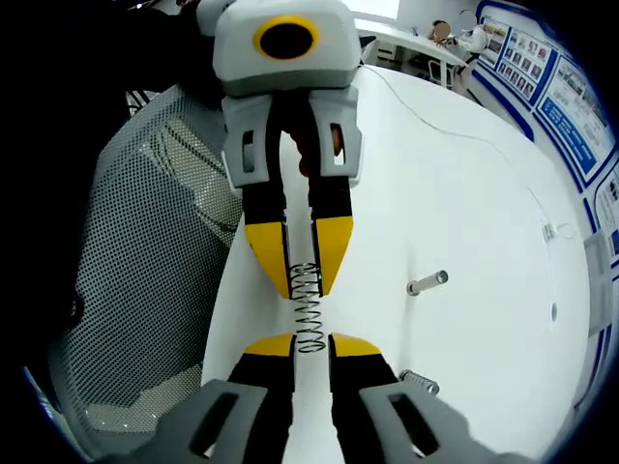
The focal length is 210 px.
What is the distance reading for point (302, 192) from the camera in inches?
9.49

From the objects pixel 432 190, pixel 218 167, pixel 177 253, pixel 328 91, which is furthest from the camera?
pixel 432 190

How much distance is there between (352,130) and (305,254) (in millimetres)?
136

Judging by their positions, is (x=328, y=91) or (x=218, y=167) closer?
(x=328, y=91)

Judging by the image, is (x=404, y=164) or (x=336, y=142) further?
(x=404, y=164)

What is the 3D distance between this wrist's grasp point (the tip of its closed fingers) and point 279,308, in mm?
73

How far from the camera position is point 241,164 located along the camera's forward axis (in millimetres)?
103

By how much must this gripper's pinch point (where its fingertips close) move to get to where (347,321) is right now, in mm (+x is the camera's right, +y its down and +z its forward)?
(29, 16, 58)

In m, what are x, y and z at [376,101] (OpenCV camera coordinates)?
(0.131, -0.286, 0.338)

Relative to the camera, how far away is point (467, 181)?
0.259 metres

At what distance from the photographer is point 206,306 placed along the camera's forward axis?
22.5cm

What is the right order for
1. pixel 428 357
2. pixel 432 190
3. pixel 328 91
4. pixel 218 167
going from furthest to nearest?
pixel 432 190
pixel 218 167
pixel 428 357
pixel 328 91

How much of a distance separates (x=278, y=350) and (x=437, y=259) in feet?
0.673

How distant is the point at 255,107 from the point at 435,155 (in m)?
0.306

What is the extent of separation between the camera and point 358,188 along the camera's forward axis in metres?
0.244

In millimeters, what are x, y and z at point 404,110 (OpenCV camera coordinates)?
(189, -268, 330)

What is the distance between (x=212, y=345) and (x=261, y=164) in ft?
0.590

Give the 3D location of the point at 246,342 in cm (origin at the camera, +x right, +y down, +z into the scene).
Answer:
(-6.6, 10.0, 17.4)

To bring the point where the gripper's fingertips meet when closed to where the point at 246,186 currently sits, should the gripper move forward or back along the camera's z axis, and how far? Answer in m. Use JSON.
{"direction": "back", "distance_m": 0.020}

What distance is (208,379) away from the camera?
0.507ft

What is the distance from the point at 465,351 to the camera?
0.162m

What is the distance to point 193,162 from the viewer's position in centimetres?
19.5

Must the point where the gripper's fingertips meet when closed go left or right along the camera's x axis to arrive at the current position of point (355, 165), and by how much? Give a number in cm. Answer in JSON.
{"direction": "right", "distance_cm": 1.9}

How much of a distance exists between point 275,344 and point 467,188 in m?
0.339

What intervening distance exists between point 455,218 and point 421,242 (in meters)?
0.075

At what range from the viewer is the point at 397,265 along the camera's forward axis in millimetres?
205
